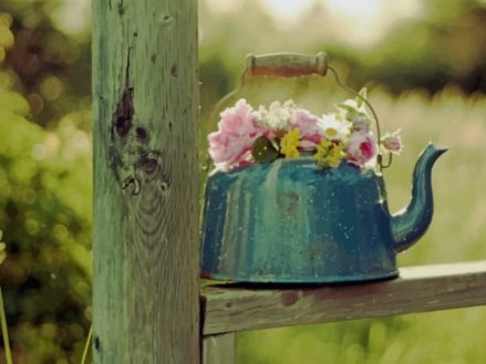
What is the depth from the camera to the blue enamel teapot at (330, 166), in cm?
201.5
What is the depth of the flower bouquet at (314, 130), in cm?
205.3
